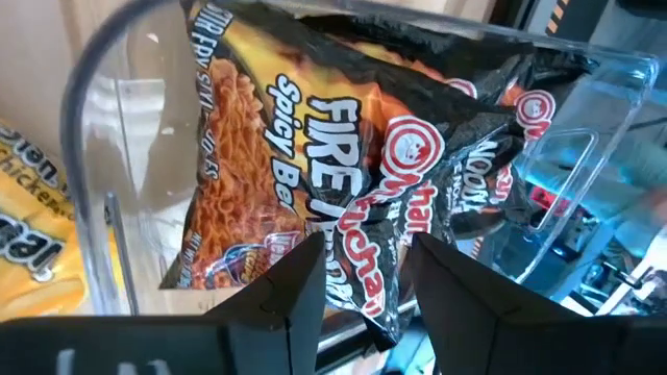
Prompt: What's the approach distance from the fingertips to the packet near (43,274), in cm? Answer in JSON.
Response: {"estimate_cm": 1.2}

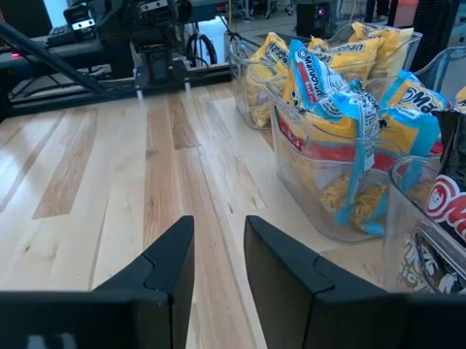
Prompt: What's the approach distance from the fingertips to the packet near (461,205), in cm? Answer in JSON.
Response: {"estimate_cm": 2.2}

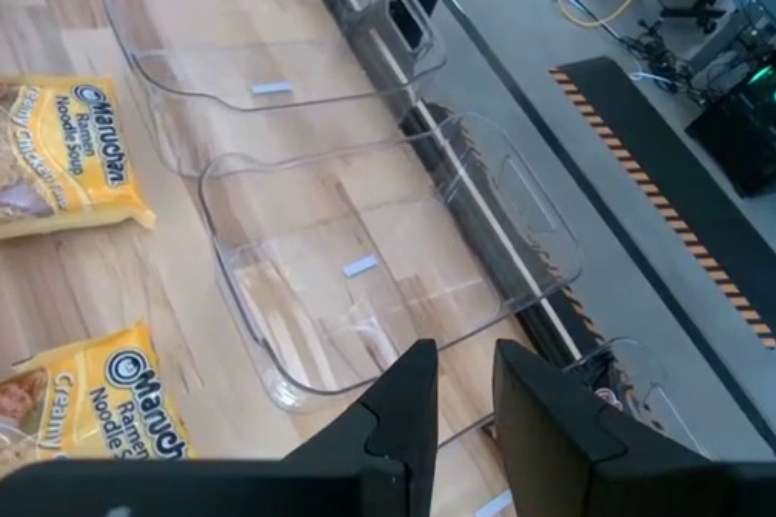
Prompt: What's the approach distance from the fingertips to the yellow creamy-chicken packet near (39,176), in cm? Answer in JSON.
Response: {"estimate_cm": 24.4}

